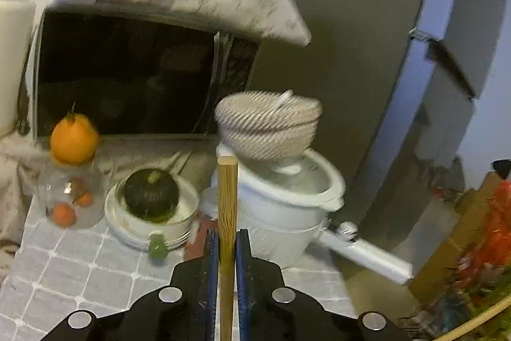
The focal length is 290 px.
Bucketing x into two bins where bin 0 is the right half, which does the squash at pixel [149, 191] fall in, column 1 or column 0?
Options: column 0 | column 1
Answer: column 1
Which way should a virtual pan shift the view, right or left, so that the squash drifts toward the centre?
Options: left | right
Answer: left
